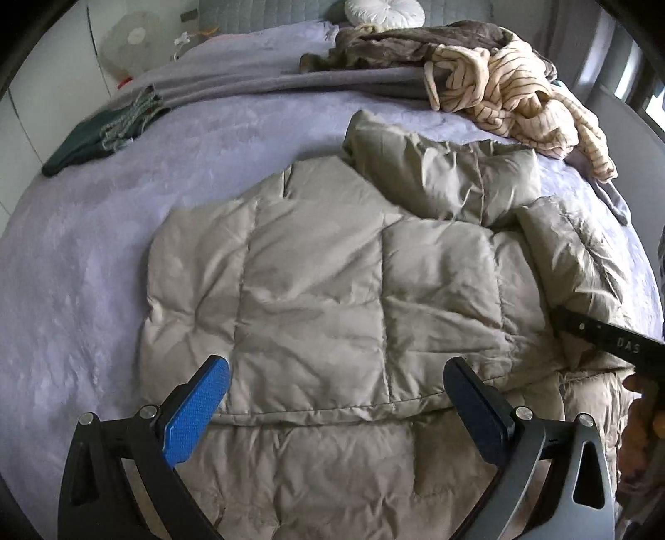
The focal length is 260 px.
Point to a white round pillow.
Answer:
(384, 10)

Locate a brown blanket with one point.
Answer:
[395,45]

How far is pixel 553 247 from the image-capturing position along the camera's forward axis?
0.174m

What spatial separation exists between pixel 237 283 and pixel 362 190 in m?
0.129

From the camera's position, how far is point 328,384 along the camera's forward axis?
14.3cm

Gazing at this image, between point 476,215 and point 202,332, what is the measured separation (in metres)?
0.254

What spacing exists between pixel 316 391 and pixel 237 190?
0.218 meters

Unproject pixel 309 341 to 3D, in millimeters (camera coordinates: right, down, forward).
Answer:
(-16, 35, 154)

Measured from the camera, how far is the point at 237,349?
14.9cm

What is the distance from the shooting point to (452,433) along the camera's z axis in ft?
0.432

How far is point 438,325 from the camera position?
157 millimetres

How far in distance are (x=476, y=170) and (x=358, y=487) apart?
0.943 feet

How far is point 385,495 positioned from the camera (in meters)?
0.112

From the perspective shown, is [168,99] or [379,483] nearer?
[379,483]

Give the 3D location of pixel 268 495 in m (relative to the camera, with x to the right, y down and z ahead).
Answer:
(-0.041, 0.129, 0.113)

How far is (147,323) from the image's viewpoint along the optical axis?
0.498 ft

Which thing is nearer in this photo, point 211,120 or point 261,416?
point 261,416

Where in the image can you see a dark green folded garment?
(91, 137)

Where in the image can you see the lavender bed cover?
(83,249)

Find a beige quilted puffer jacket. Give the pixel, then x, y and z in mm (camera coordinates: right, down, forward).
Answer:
[315,270], at (-13, -9, 176)

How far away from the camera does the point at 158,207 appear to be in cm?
23.5

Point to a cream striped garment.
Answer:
(511, 96)

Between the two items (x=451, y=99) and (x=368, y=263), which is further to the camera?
(x=451, y=99)
